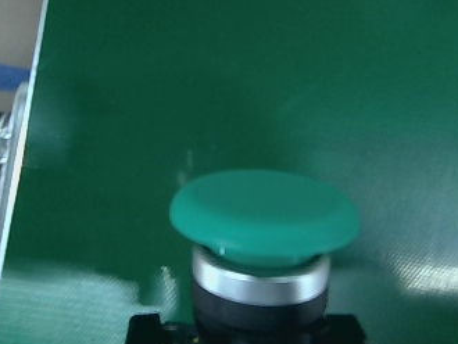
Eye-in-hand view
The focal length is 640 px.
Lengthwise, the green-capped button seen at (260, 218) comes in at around 5 centimetres.
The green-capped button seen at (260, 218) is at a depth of 14 centimetres.
